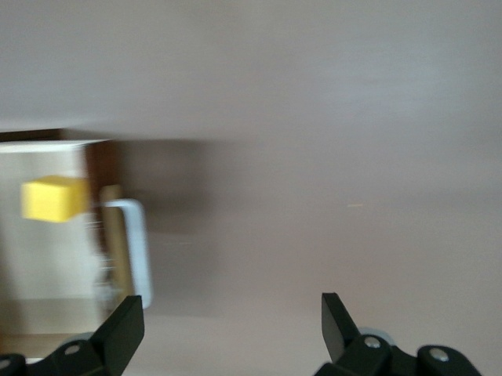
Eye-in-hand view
<question>Gripper needs to face the yellow block near (51,199). What's the shift across and up/down? Use a full sentence.</question>
<answer>Relative to where the gripper currently aims, the yellow block near (51,199) lies 26 cm left and 2 cm up.</answer>
<question>I need to center on the handle near (133,211). Shift left or right? Use a full sentence.</question>
<answer>From the hand's current position, the handle near (133,211) is to the left.</answer>
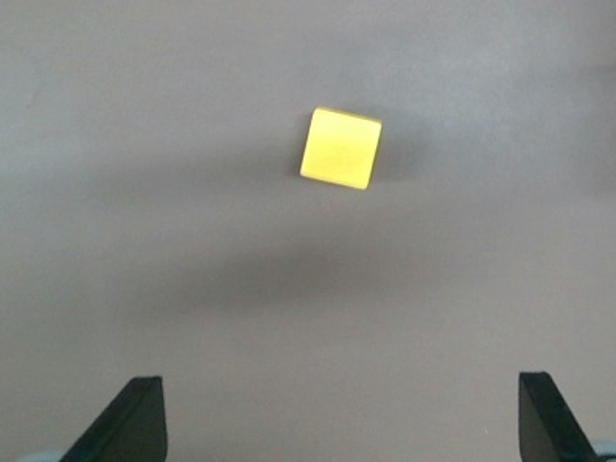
<question>Gripper needs to face the yellow block near (341,147). What's the shift across and up/down? Use a full sentence.</question>
<answer>Relative to where the gripper currently aims, the yellow block near (341,147) lies 2 cm left and 4 cm up.</answer>
